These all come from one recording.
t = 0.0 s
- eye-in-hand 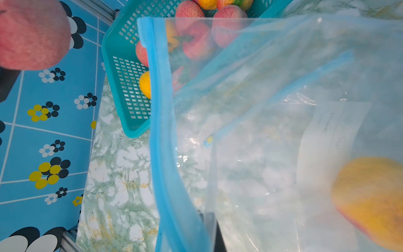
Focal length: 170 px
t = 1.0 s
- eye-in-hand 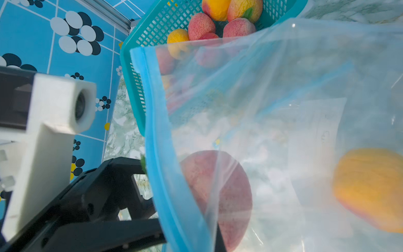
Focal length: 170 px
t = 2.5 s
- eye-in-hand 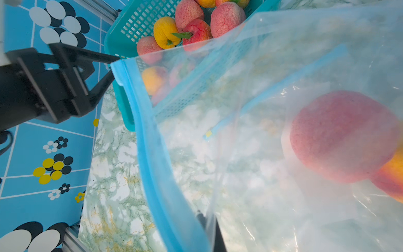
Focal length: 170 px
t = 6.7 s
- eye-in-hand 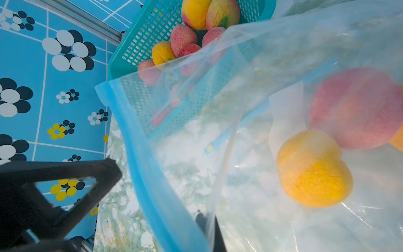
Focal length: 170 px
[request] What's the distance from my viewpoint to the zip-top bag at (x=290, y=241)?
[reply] 26.6 centimeters
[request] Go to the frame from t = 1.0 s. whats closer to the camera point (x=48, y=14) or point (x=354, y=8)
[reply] Point (x=354, y=8)
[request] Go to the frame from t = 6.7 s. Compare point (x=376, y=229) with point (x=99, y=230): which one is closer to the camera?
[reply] Point (x=376, y=229)
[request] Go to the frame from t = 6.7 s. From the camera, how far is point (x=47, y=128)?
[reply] 52.3 centimeters
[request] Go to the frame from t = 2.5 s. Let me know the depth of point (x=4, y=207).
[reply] 45.6 centimeters
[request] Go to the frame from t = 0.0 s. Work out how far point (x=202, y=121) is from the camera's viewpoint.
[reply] 35.3 centimeters
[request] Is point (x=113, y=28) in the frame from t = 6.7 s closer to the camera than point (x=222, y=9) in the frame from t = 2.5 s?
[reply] No
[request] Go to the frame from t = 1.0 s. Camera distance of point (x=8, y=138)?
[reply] 9.0 centimeters
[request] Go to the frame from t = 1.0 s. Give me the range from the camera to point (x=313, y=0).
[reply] 32.0 centimeters
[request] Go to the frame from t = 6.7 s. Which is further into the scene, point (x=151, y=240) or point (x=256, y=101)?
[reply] Point (x=151, y=240)
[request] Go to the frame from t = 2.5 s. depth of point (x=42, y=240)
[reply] 53.3 centimeters
